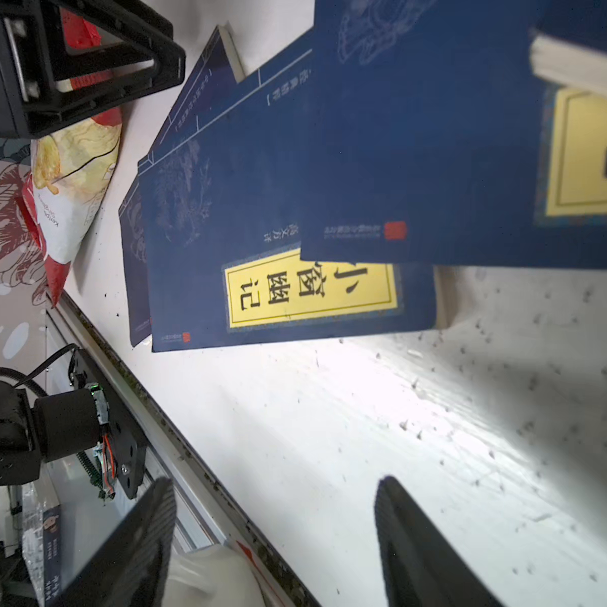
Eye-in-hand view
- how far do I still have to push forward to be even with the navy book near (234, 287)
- roughly 103 millimeters
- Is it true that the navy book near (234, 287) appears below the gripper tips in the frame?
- no
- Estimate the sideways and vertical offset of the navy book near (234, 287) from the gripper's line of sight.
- left: 23 millimeters; up: 12 millimeters
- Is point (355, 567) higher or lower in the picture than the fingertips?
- lower
